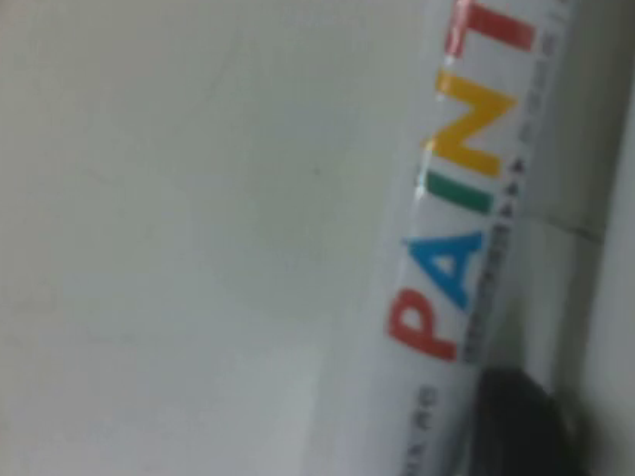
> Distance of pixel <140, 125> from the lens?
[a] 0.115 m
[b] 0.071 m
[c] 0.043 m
a
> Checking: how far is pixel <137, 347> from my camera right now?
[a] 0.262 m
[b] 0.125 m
b
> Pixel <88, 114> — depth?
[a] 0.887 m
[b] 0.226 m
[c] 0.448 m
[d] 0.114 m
d
